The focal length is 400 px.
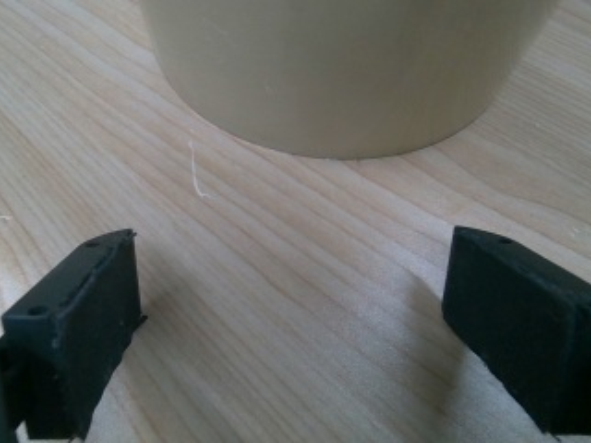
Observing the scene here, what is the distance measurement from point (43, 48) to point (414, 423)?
0.566 feet

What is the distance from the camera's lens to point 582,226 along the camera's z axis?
4.83 inches

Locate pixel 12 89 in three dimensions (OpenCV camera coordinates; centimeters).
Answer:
(-10.0, -4.7, 13.2)

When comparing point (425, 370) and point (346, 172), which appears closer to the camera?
point (425, 370)

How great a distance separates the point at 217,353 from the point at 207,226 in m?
0.04

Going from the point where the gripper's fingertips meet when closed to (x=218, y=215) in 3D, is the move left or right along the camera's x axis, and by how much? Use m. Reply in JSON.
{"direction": "left", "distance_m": 0.020}

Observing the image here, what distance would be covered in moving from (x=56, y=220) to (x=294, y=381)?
0.08 m

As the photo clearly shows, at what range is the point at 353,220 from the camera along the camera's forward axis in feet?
0.39

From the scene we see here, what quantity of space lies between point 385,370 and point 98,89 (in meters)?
0.13

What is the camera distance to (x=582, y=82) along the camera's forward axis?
15.3 cm

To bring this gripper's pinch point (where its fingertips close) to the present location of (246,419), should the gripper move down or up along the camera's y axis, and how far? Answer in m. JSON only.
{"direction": "down", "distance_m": 0.038}

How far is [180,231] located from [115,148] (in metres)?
0.04

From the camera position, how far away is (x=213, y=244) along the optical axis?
0.11 metres

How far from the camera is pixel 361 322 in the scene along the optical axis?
10.3cm

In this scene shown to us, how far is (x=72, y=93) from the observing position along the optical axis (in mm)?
133

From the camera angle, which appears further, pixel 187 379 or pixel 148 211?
pixel 148 211

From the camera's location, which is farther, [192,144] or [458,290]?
[192,144]

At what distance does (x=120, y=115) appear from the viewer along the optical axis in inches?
5.11

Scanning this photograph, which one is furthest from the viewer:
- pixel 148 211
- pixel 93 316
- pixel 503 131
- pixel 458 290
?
pixel 503 131

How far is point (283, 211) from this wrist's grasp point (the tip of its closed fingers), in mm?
10

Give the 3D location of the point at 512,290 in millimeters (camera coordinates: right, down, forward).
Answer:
(36, 12, 71)

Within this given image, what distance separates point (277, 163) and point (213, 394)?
0.07 m

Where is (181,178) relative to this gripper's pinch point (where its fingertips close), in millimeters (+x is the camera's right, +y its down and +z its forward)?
(-32, -20, 7)

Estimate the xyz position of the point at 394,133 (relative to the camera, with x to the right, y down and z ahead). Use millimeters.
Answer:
(29, -26, 121)

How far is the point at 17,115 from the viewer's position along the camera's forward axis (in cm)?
12.6

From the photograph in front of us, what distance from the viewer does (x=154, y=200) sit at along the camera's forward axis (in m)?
0.12

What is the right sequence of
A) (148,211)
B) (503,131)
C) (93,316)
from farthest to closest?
(503,131) > (148,211) > (93,316)
